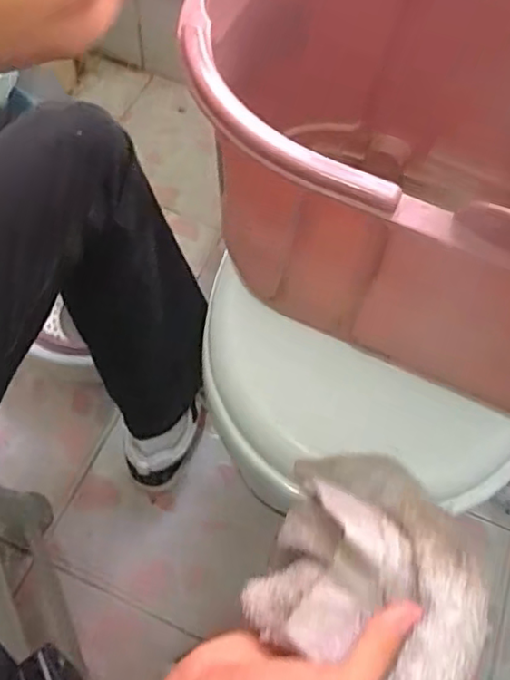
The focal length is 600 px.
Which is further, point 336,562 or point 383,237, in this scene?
point 383,237

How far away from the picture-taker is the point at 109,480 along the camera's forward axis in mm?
895

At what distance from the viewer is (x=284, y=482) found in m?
0.512

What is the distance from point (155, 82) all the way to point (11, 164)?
0.781 meters

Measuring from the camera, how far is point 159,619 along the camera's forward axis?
2.608 feet

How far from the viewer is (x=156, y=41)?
3.698 ft

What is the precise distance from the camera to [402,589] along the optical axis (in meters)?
0.309

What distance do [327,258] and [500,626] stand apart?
0.672 m

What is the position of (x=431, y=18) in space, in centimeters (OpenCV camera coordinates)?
(14.1, -25.9, 46.9)

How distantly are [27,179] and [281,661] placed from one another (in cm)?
42.6

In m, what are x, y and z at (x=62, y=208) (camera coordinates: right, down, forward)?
(-0.174, -0.120, 0.534)

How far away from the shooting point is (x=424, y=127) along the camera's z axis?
542mm

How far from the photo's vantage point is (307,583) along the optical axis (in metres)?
0.316

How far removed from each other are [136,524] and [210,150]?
712mm

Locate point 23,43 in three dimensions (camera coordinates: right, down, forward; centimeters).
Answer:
(-12.9, -16.6, 32.5)

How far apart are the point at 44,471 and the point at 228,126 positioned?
27.69 inches

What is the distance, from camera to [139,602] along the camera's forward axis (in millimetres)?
806

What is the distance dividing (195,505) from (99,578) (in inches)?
6.29

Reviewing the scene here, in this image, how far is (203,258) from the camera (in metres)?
1.053
